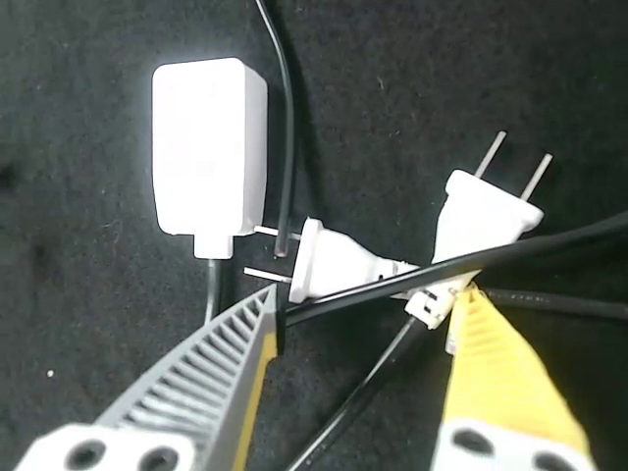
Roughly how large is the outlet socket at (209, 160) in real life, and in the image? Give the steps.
Real size ≈ 5.7 cm
Edge pixels: (209, 60), (209, 258)
Apparent size = 258 − 60 = 198 px
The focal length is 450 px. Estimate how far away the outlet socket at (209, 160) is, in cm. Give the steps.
Distance = focal length × real size / apparent size = 450 × 5.7 / 198 = 13.0 cm
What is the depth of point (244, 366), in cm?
9.5
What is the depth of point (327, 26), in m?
0.138
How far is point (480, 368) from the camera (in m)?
0.093
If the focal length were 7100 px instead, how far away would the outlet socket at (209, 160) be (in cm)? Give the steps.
Distance = focal length × real size / apparent size = 7100 × 5.7 / 198 = 204.4 cm
